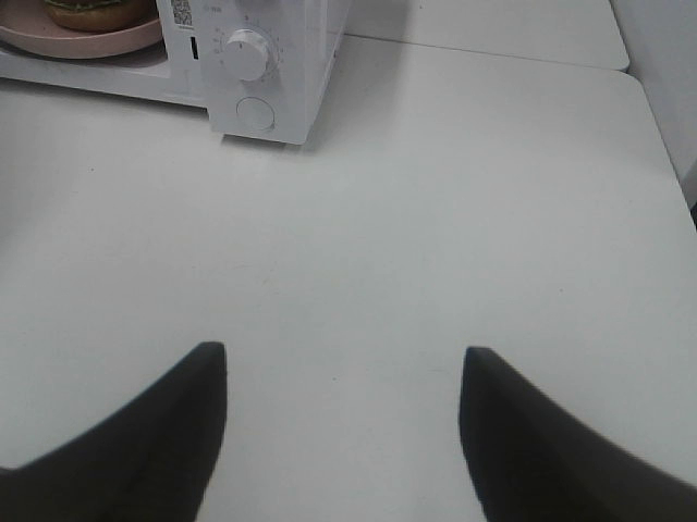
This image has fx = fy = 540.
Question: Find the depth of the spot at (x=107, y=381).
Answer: About 0.367m from the camera.

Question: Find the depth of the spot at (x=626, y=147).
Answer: About 0.547m from the camera.

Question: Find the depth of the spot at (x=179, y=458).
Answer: About 0.081m from the camera.

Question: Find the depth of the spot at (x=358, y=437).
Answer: About 0.350m from the camera.

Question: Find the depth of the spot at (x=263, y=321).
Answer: About 0.401m from the camera.

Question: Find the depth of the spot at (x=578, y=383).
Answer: About 0.382m from the camera.

